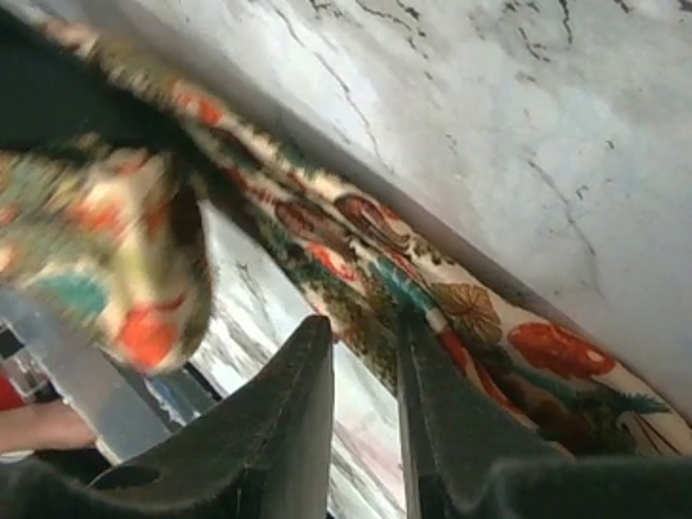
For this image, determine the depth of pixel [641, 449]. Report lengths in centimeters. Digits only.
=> 11.8
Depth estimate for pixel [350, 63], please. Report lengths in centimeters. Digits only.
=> 11.8
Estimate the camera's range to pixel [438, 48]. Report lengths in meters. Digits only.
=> 0.101
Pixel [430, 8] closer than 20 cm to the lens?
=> Yes.
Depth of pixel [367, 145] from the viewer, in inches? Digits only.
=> 5.1
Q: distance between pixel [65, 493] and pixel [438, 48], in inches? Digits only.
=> 3.1
